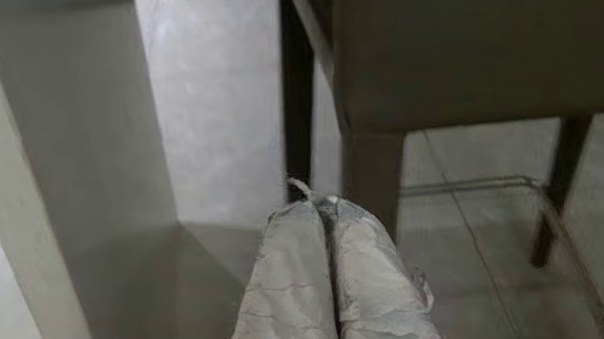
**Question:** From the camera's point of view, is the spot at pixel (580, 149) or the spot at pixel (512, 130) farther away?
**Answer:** spot at pixel (512, 130)

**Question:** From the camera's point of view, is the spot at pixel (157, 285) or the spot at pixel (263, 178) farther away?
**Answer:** spot at pixel (263, 178)

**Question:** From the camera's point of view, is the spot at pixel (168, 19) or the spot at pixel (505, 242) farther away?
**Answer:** spot at pixel (168, 19)

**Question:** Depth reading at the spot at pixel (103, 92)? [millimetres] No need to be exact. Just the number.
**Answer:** 692

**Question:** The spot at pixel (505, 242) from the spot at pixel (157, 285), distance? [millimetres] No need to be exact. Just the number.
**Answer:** 598

